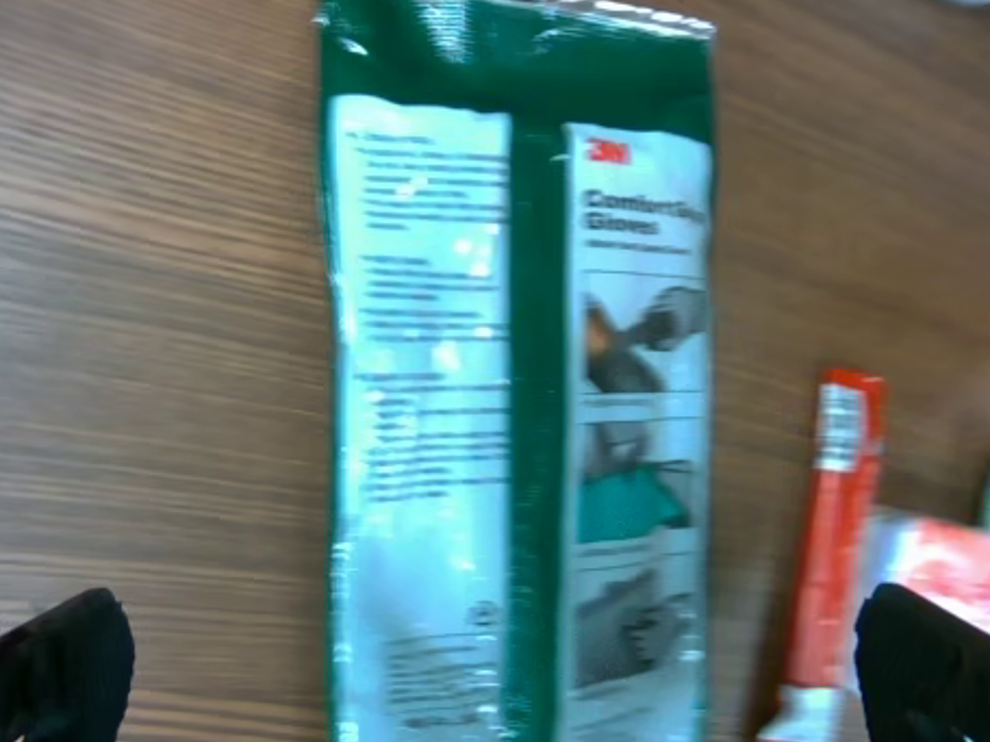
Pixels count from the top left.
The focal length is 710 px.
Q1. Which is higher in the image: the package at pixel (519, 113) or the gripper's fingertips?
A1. The package at pixel (519, 113) is higher in the image.

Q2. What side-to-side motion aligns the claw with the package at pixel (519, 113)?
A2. Probably 7 millimetres right.

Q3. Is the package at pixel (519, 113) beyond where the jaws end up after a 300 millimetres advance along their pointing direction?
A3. Nope

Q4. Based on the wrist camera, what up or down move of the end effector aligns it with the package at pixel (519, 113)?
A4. Target offset 50 millimetres up.

